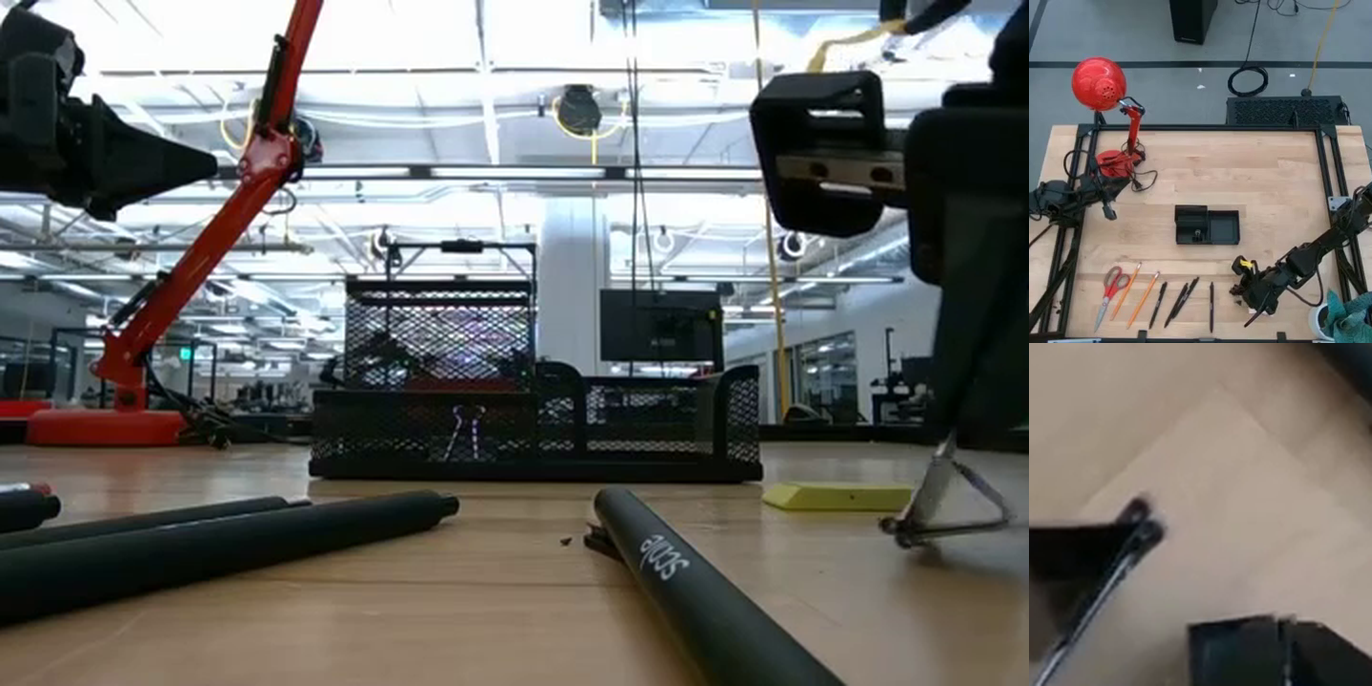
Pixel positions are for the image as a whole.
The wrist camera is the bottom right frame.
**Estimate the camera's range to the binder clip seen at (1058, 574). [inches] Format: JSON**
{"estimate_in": 4.2}

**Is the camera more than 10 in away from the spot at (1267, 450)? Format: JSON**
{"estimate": false}

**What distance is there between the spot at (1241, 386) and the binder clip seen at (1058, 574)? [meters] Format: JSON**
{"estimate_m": 0.066}

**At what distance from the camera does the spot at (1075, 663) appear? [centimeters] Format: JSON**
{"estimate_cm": 12.7}

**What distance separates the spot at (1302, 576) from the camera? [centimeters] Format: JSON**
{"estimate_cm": 14.6}

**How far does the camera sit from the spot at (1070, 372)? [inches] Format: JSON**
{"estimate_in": 5.6}

